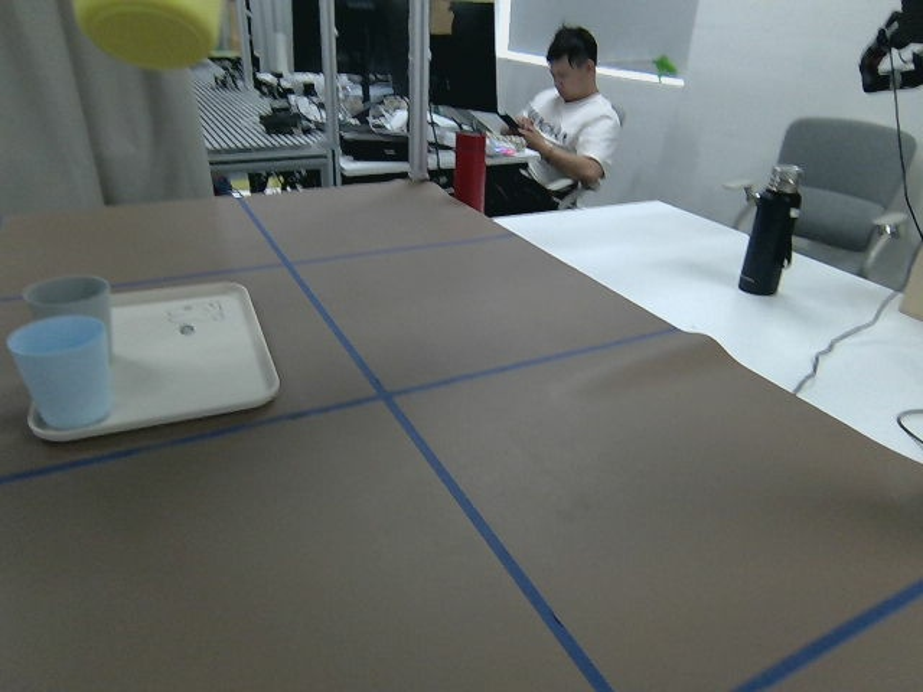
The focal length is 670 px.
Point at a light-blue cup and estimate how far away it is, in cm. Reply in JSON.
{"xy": [59, 352], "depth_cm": 56.5}
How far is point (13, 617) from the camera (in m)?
0.426
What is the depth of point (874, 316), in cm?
117.2
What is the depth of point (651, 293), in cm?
122.8
